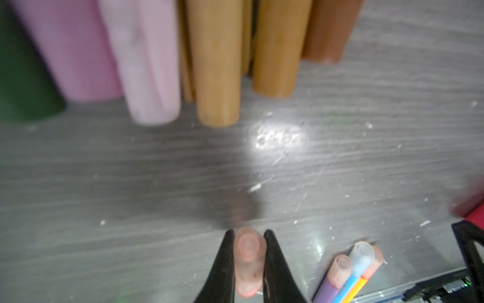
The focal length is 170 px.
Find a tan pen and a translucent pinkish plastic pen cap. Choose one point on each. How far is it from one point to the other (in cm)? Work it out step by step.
Tan pen: at (283, 16), depth ≈ 3.9 cm
Translucent pinkish plastic pen cap: at (340, 272), depth ≈ 15.5 cm
Offset across the image ≈ 15.7 cm
Depth offset = 15.5 − 3.9 = 11.6 cm
Straight-line distance = √(offset across the image² + depth offset²) = √(15.7² + 11.6²) = 19.5 cm
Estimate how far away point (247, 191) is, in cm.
8.6
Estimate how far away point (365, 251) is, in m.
0.148
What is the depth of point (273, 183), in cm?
8.6
